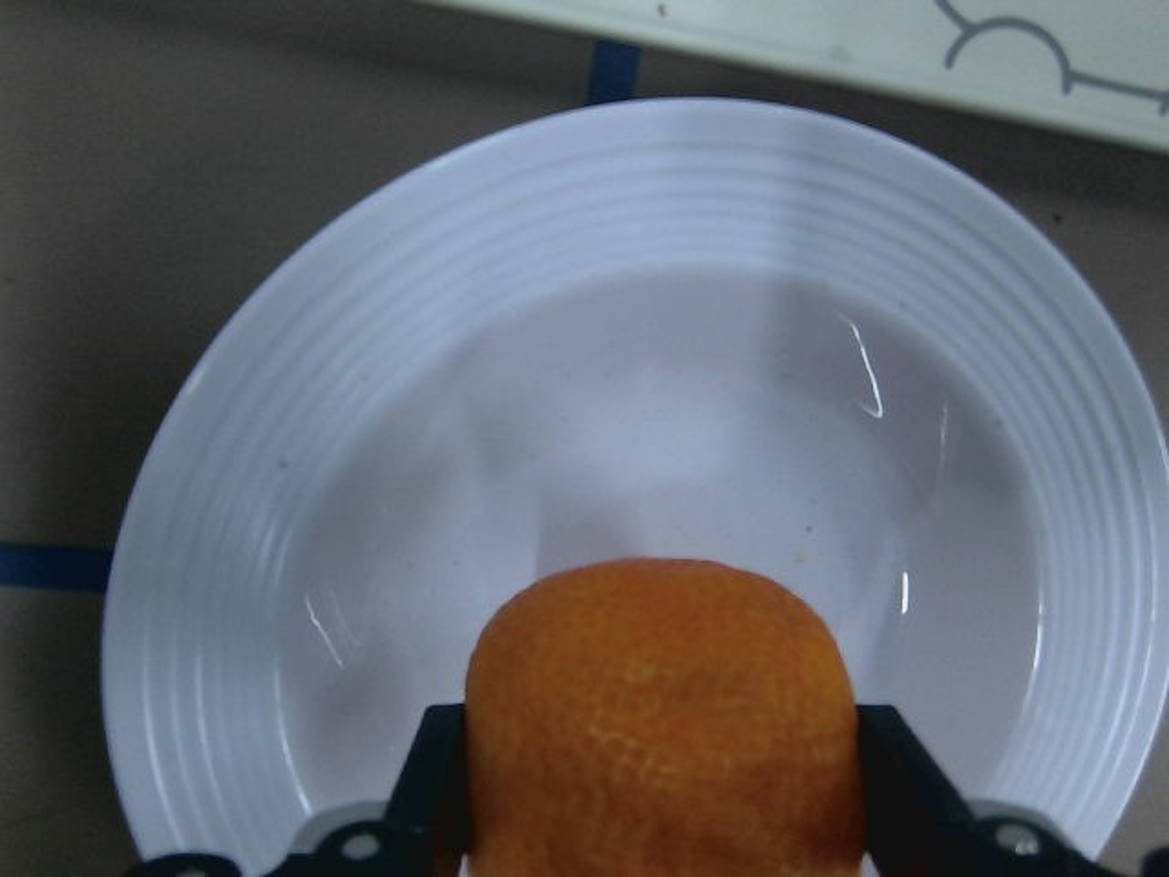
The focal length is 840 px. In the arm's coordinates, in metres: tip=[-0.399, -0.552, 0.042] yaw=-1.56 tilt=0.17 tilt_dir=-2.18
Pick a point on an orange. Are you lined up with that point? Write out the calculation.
Orange: at (663, 711)
Where the gripper would land: (617, 648)
Gap right in the image ≈ -0.005 m (measured in the arm's xy plane; from this camera angle, the point appears right of the landing spot)
Gap up in the image ≈ 0.023 m (measured in the arm's xy plane; from this camera angle, the point appears below the landing spot)
Image right, in the arm's axes = (cos(yaw), sin(yaw)) = (cos(-1.56), sin(-1.56)) = (0.011, -1.000)
Image up, in the arm's axes = (-sin(yaw), cos(yaw)) = (1.000, 0.011)
Move = gap right · image right + gap up · image up = -0.005 · (0.011, -1.000) + 0.023 · (1.000, 0.011) = (0.023, 0.005) m
New position = tip + move = (-0.399, -0.552) + (0.023, 0.005) = (-0.376, -0.547) m
Length of the move = √(0.023² + 0.005²) = 0.024 m
Lined up (within 0.02 m)? 0.024 ≥ 0.02, so no
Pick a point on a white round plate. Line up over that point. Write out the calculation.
White round plate: at (740, 333)
Where the gripper would land: (617, 648)
Gap right in the image ≈ 0.024 m
Gap up in the image ≈ 0.076 m
Image right, in the arm's axes = (cos(yaw), sin(yaw)) = (cos(-1.56), sin(-1.56)) = (0.011, -1.000)
Image up, in the arm's axes = (-sin(yaw), cos(yaw)) = (1.000, 0.011)
Move = gap right · image right + gap up · image up = 0.024 · (0.011, -1.000) + 0.076 · (1.000, 0.011) = (0.076, -0.023) m
New position = tip + move = (-0.399, -0.552) + (0.076, -0.023) = (-0.323, -0.575) m
Length of the move = √(0.076² + (-0.023)²) = 0.079 m
Lined up before moving (within 0.02 m)? 0.079 ≥ 0.02, so no
